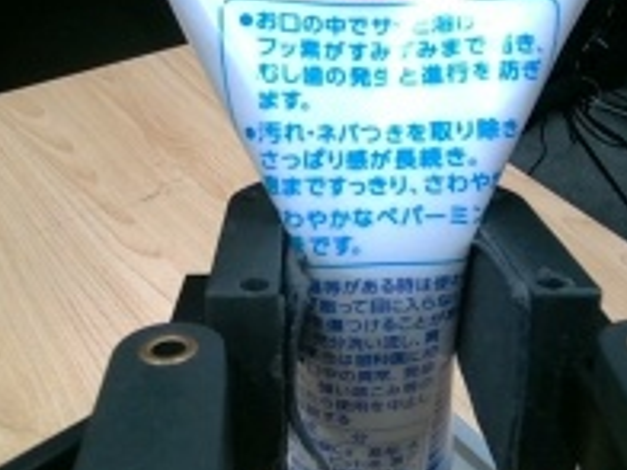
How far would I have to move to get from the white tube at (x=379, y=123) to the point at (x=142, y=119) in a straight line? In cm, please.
43.0
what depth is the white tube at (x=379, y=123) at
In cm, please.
8.1
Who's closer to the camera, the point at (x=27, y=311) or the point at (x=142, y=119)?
point at (x=27, y=311)
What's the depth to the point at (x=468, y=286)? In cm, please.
9.0
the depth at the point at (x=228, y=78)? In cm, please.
8.1
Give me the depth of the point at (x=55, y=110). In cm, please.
48.3
